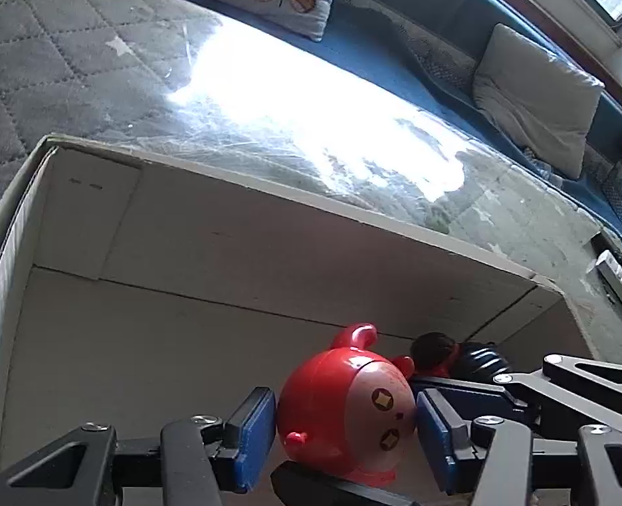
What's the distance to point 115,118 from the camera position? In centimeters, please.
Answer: 26.1 centimeters
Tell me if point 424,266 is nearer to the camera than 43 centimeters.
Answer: Yep
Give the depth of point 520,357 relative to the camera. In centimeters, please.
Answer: 28.0 centimeters
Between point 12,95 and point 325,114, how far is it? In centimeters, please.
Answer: 23.8 centimeters
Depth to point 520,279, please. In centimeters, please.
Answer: 24.6 centimeters
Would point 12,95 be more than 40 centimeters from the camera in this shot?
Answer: Nope
